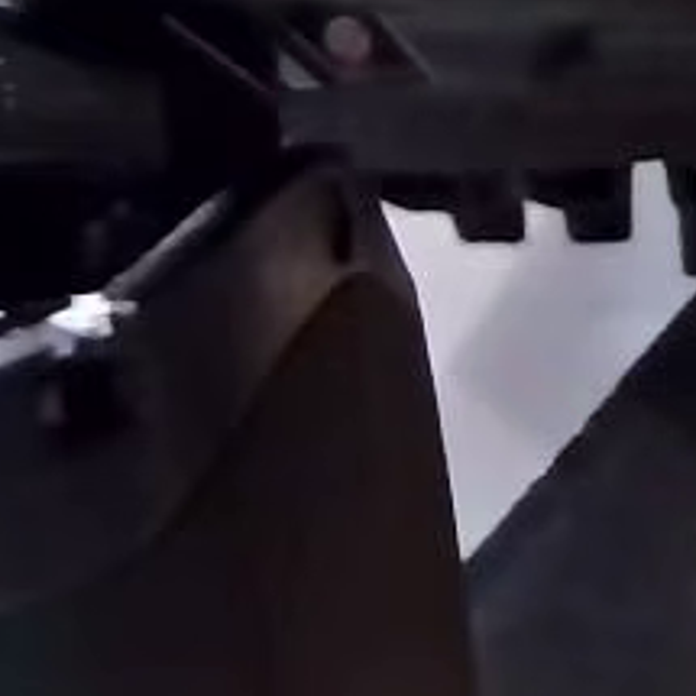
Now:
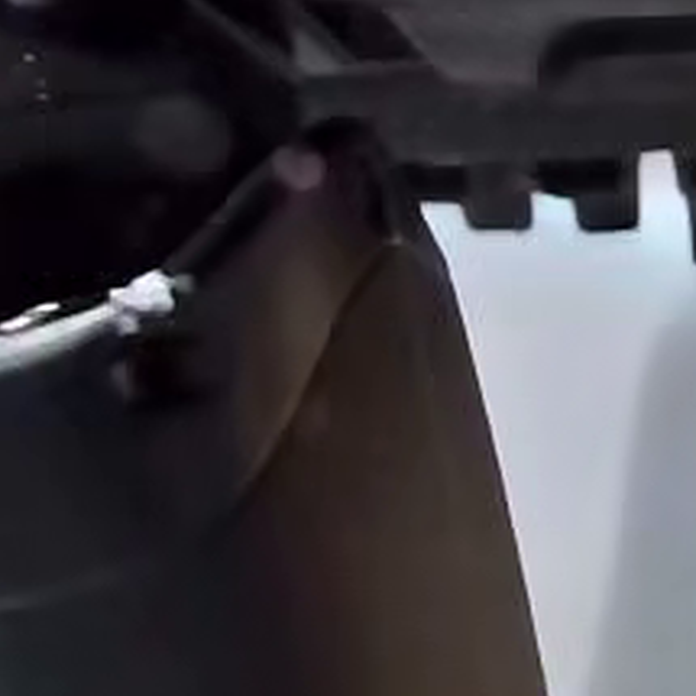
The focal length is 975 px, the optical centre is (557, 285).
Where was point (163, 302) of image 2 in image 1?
moved
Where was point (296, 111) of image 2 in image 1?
on the gripper
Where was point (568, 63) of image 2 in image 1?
on the gripper
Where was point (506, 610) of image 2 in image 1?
on the gripper
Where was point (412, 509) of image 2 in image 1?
on the gripper
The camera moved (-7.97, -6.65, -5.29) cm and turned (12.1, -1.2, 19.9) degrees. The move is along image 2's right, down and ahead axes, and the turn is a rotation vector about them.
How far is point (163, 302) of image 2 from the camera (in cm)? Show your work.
Match in image 1: it moved, so can't triangulate
Estimated depth ≈ 5.5 cm
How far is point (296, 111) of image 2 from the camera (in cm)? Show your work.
Match in image 1: it moves with the camera, so can't triangulate
Estimated depth ≈ 7.0 cm
